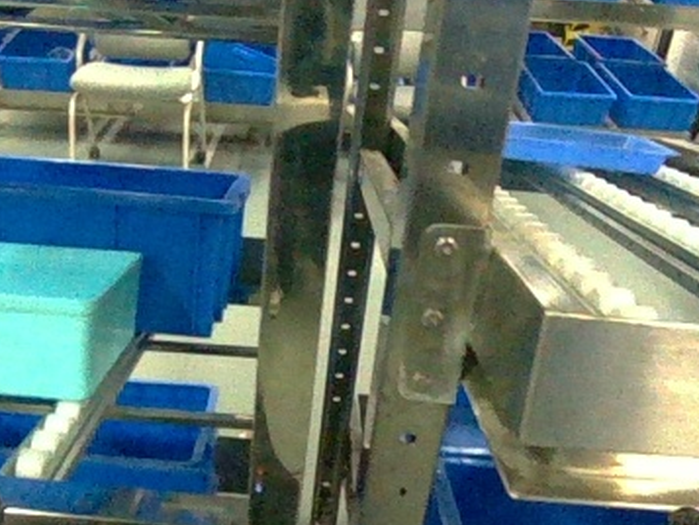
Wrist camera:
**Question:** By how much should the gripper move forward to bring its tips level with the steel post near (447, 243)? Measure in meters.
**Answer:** 0.377

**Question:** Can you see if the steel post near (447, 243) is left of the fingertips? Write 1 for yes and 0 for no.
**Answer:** 0

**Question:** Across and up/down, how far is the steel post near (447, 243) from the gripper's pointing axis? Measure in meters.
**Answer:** right 0.097 / down 0.122

